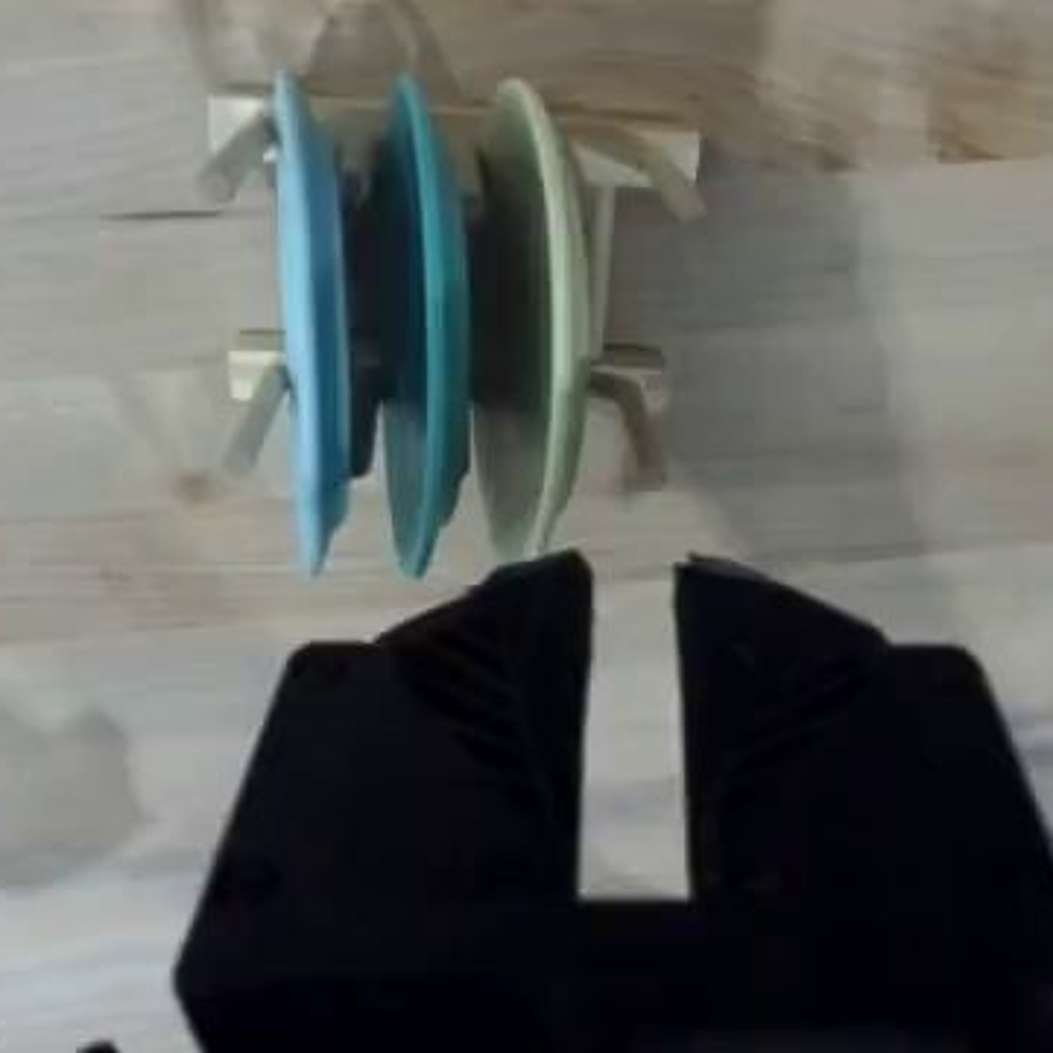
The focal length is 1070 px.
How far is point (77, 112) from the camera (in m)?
0.28
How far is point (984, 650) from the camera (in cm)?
40.6
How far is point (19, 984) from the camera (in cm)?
43.0
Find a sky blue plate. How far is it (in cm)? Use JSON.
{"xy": [311, 273], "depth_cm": 19.2}
